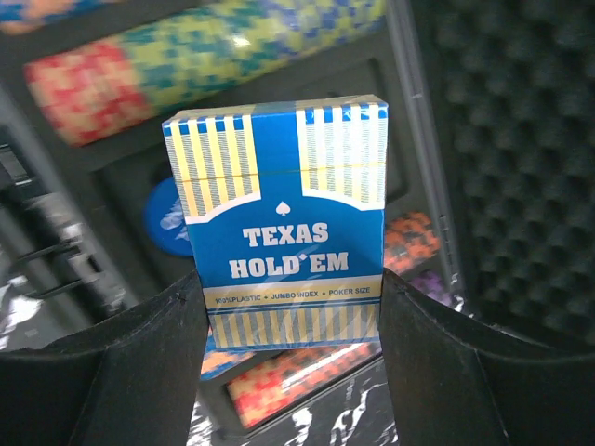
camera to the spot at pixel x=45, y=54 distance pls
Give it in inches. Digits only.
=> 6.3
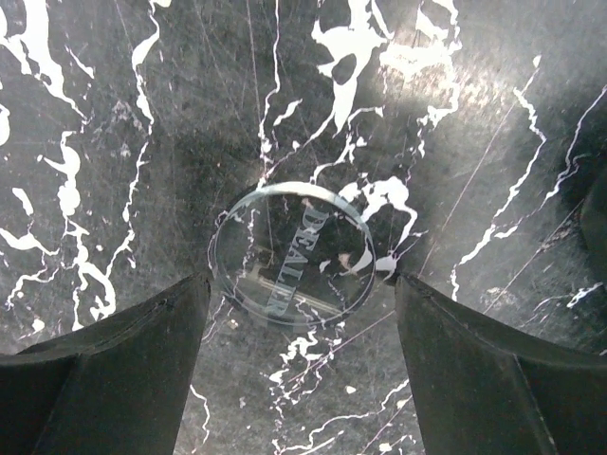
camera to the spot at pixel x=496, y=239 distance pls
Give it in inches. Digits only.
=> 5.5
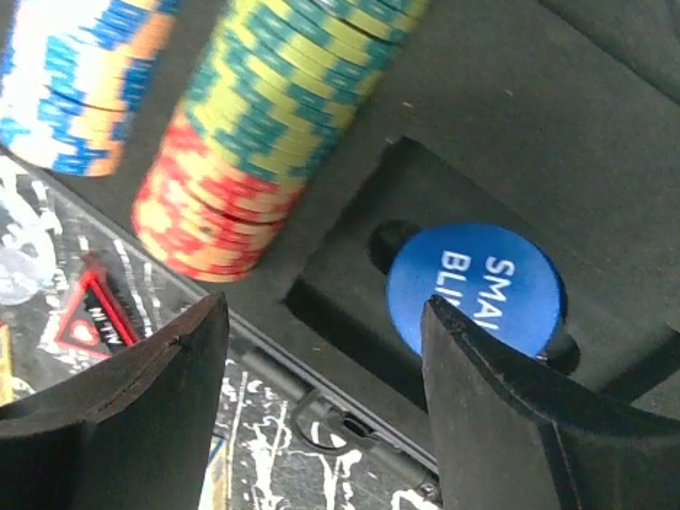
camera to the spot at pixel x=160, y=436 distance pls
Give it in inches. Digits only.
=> 3.6
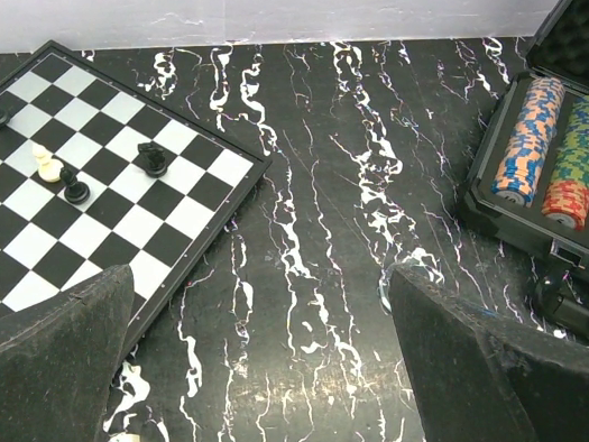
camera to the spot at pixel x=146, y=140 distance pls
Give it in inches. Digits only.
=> 18.3
